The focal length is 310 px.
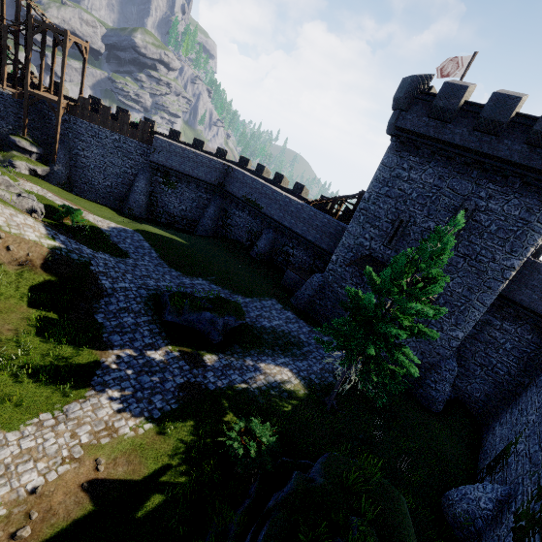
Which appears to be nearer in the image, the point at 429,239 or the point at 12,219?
the point at 429,239

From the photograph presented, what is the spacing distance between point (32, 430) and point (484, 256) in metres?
22.2

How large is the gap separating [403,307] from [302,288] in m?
12.8

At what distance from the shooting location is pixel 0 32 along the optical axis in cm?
2849

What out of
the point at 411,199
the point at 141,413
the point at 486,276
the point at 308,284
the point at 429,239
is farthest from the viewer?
the point at 308,284

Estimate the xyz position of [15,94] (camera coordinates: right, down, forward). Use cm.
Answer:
(-2412, -1663, 2889)

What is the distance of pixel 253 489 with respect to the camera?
32.1 feet

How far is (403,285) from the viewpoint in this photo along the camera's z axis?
1277cm

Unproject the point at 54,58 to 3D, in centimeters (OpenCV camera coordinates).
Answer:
(-2206, -2158, 3134)

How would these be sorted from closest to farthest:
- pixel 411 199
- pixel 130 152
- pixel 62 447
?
pixel 62 447 → pixel 411 199 → pixel 130 152

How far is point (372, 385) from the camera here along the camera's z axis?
45.8 ft

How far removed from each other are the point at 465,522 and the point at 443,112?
19.9 metres

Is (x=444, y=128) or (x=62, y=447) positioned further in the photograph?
(x=444, y=128)

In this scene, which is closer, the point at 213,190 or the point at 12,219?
the point at 12,219

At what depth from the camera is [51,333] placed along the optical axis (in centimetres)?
1308

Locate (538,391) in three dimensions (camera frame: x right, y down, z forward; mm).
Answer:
(14273, 6448, 16922)

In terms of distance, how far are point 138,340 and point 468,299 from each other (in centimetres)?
1847

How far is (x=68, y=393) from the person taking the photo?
11.2m

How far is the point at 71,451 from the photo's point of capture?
948cm

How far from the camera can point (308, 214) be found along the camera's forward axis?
2815 centimetres

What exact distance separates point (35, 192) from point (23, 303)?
619 inches

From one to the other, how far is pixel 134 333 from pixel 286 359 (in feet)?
28.0

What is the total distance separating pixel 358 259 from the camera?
71.9 feet
